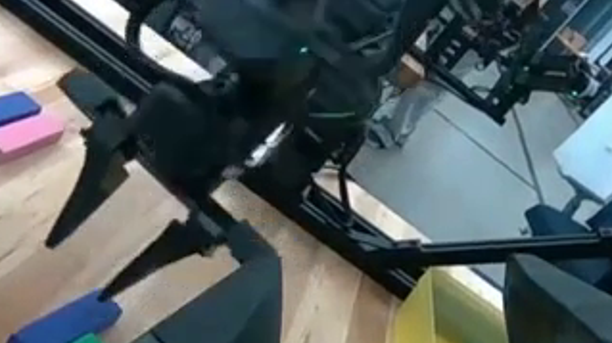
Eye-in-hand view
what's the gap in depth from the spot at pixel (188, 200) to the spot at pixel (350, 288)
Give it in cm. 24.9
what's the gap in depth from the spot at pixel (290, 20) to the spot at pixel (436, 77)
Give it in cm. 153.4
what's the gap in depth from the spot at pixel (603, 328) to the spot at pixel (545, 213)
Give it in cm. 240.9
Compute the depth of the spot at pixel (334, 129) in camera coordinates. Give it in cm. 64.1
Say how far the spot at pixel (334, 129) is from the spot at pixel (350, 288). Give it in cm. 16.9
